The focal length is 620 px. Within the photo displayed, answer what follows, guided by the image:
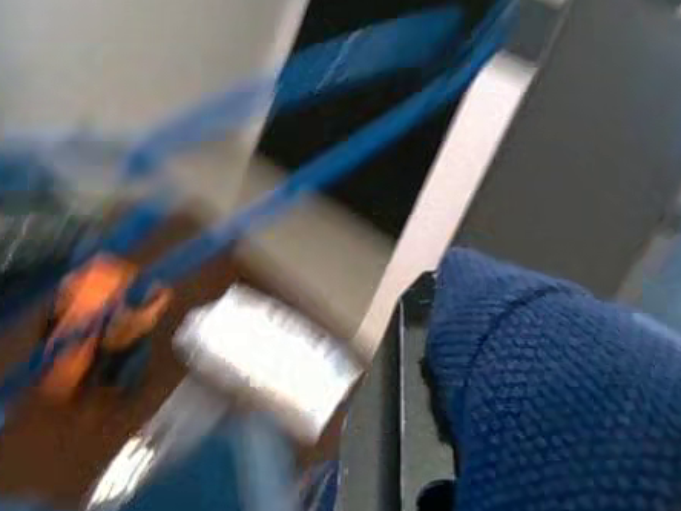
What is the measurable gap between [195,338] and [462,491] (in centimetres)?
63.1

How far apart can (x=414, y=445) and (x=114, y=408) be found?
1.751 ft

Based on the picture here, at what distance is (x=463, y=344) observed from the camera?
7.0 cm

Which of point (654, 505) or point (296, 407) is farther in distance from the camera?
point (296, 407)

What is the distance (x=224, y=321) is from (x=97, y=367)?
180mm

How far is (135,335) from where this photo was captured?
0.56 metres

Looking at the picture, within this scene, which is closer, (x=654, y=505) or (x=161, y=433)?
(x=654, y=505)

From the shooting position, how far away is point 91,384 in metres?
0.56

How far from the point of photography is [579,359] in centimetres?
6.3

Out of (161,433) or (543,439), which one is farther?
(161,433)

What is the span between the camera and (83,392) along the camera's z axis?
554 millimetres

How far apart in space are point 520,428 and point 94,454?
0.51 metres

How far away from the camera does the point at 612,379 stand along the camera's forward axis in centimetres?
6.1

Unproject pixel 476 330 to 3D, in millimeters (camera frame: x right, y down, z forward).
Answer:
(15, 8, 70)

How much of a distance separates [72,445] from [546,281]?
51.3 centimetres

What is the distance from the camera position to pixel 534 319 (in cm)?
6.7

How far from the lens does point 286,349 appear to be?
711 millimetres

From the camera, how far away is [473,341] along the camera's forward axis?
6.9 centimetres

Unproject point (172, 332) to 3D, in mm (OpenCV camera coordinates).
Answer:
(-171, 78, 664)

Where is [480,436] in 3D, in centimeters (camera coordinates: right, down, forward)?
(1.4, 1.8, 6.3)
